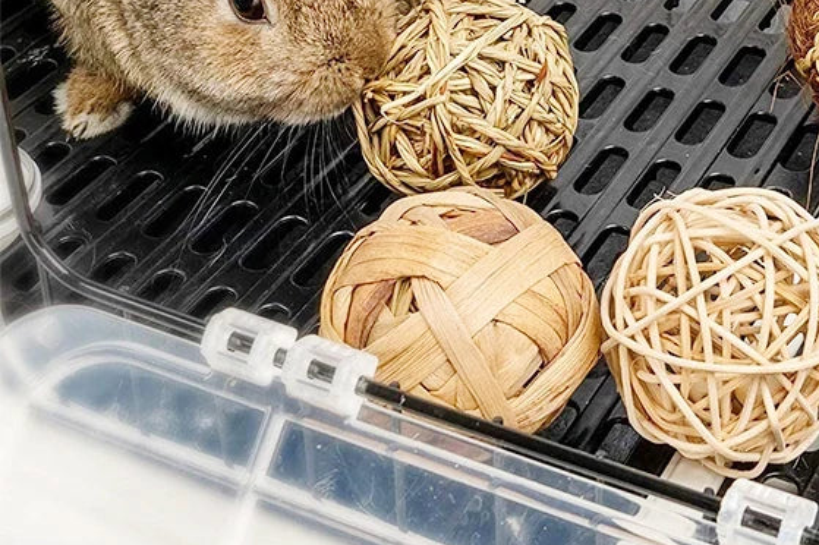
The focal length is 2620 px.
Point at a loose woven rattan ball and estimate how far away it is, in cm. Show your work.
Pixel: (734, 327)
Edge pixels: (714, 192), (752, 473)
Size in the image = sqrt((752 - 714)^2 + (473 - 192)^2) = 284 px
True size ≈ 7.3 cm
Distance = focal length * true size / size in the image = 2620 * 7.3 / 284 = 67.3 cm
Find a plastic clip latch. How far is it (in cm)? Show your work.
Pixel: (764, 523)
Edge pixels: (721, 506), (800, 538)
Size in the image = sqrt((800 - 721)^2 + (538 - 506)^2) = 85 px
True size ≈ 1.9 cm
Distance = focal length * true size / size in the image = 2620 * 1.9 / 85 = 58.6 cm
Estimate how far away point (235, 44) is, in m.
0.825
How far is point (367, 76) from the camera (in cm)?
80.3
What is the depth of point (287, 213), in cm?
81.2
